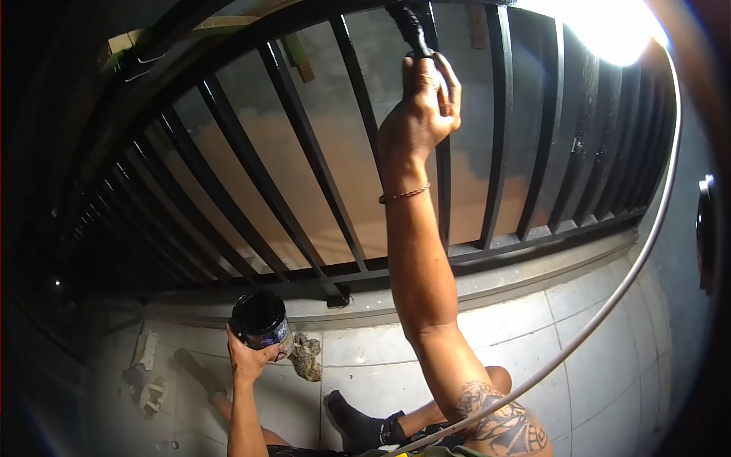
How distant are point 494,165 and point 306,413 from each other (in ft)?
2.779

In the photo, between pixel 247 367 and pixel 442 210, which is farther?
pixel 442 210

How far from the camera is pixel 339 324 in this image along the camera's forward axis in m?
0.765

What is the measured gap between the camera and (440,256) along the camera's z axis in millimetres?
259

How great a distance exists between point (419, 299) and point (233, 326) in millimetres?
324

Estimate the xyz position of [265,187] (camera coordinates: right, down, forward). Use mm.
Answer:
(-158, -84, 380)

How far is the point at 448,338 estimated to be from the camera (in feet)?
0.825

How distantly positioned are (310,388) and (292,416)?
132 millimetres

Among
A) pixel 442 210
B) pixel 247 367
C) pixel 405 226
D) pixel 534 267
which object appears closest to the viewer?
pixel 405 226

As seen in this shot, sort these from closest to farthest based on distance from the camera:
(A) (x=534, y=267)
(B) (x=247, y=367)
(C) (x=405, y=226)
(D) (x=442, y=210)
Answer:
(C) (x=405, y=226) → (B) (x=247, y=367) → (D) (x=442, y=210) → (A) (x=534, y=267)

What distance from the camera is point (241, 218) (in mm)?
447

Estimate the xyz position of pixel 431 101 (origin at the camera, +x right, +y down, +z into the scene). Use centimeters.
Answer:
(7.1, -12.8, 18.9)

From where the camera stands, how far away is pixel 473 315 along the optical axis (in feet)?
2.179

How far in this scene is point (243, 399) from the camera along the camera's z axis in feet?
0.992

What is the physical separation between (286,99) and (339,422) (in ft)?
2.569

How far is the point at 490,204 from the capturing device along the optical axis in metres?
0.412

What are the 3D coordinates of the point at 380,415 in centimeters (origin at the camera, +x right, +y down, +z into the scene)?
(6.9, 52.4, 53.5)

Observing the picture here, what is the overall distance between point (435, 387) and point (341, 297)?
18.08 inches

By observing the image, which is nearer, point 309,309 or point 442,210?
point 442,210

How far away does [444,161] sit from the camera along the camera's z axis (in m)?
0.330

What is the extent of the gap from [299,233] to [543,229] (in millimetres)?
608

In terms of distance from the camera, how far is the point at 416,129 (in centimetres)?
19.9

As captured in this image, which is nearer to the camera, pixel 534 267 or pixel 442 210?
pixel 442 210
